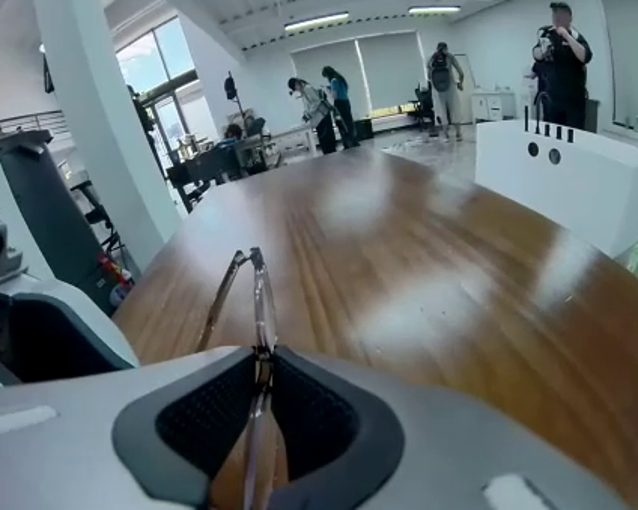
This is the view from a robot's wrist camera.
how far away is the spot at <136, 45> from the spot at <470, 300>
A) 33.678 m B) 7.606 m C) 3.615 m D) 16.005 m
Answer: B
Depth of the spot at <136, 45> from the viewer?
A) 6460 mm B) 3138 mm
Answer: B
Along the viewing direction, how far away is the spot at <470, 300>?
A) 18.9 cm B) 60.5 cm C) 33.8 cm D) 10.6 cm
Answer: A
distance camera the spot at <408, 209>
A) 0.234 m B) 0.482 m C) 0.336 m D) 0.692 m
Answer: C
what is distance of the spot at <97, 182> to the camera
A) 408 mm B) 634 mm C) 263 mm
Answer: B
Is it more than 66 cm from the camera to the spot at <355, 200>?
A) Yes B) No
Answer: B
